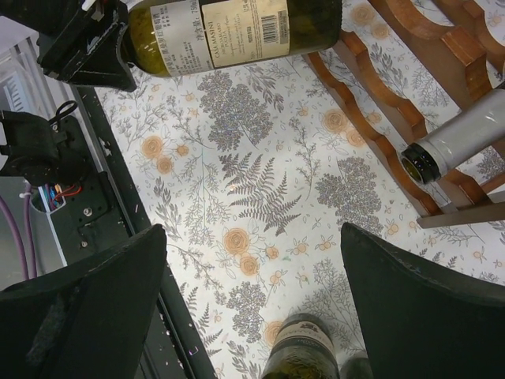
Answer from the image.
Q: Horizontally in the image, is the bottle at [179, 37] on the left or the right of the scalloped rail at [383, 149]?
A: left
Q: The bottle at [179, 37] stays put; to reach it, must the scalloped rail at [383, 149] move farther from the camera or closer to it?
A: closer
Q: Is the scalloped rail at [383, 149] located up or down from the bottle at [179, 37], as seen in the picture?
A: down
